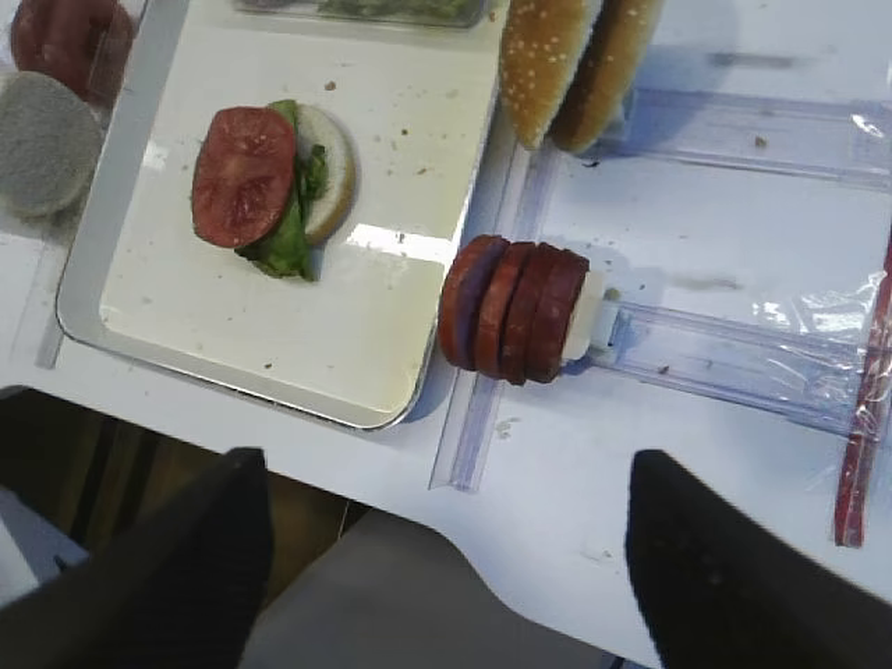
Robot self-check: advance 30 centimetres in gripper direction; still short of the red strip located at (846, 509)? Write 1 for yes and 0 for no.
0
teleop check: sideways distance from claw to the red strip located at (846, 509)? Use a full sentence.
Measured sideways from the fingers, the position of the red strip located at (846, 509) is 0.17 metres right.
